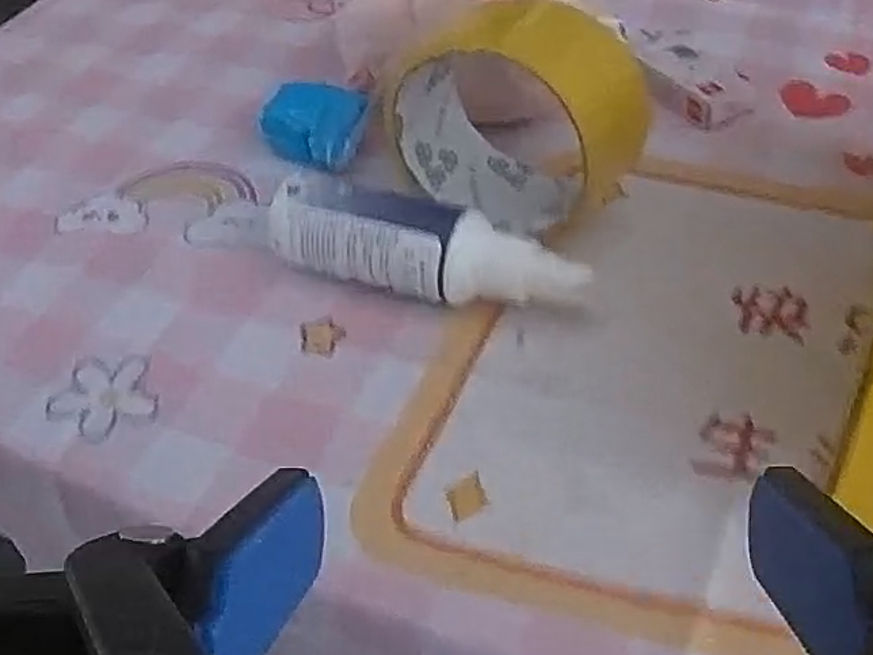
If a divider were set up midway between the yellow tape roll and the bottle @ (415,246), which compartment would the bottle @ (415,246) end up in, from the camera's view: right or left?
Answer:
left
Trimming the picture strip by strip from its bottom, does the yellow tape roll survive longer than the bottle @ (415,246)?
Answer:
yes
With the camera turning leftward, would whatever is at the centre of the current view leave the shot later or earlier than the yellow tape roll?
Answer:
later
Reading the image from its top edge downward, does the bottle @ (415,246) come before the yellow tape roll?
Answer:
no
